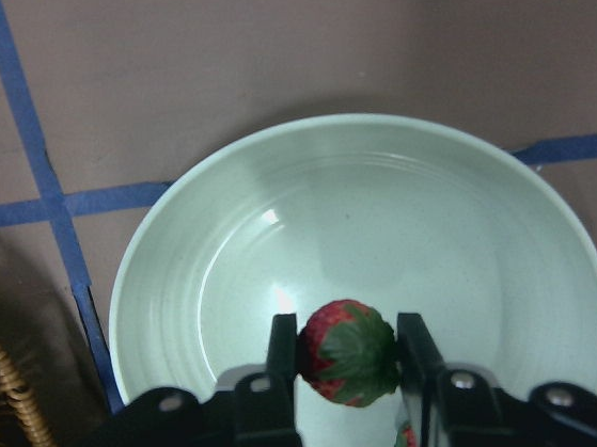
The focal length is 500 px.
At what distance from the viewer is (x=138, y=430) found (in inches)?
3.79

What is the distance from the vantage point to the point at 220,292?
0.214 metres

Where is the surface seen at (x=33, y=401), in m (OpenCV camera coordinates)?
(-0.106, 0.071, 0.202)

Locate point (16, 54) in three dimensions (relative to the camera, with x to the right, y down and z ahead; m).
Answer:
(-0.107, -0.064, 0.191)

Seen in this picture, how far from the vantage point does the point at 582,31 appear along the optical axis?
17.5 centimetres

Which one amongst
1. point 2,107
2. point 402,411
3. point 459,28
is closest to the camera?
point 459,28

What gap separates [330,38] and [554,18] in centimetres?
8.0

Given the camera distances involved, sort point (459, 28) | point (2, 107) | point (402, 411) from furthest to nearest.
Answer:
1. point (402, 411)
2. point (2, 107)
3. point (459, 28)

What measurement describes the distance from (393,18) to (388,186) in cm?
6.1

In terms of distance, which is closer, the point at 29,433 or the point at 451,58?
the point at 451,58

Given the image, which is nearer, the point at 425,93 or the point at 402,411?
the point at 425,93

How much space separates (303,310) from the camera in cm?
21.5

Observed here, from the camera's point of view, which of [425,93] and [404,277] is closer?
[425,93]

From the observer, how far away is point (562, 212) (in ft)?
0.558

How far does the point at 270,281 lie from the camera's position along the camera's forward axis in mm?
211

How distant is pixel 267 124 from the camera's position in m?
0.194

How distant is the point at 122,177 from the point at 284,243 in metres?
0.071

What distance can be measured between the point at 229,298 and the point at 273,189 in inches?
2.10

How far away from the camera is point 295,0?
0.178 metres

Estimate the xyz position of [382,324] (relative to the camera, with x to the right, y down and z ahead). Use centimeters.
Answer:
(2.6, 3.1, 15.4)

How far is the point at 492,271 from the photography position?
0.201 meters

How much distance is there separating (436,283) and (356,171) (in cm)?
5.9
